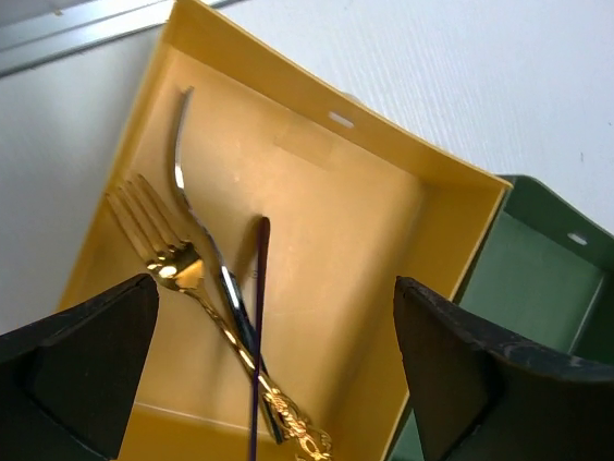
The surface at <172, 191> closer than the surface at <122, 366>? (yes/no) -> no
What is the depth separation between the surface at <432, 271> and the surface at <504, 267>, the farther of the two? Roughly is fine. -> 62 millimetres
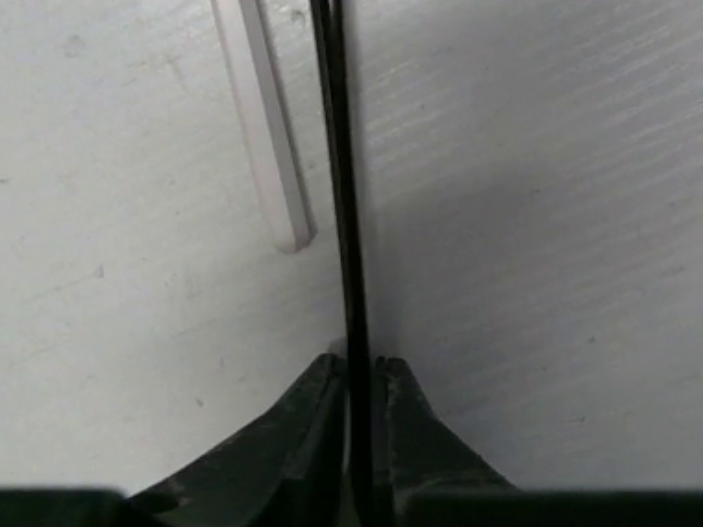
The surface at <298, 257> closer than the surface at <49, 514>? (yes/no) -> no
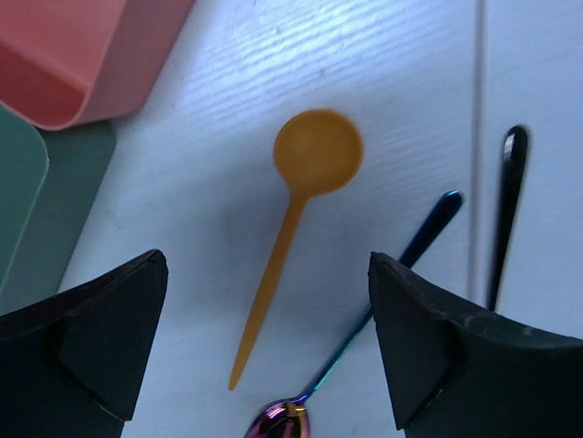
The surface at <36, 367> closer than the surface at <43, 17>? (yes/no) -> yes
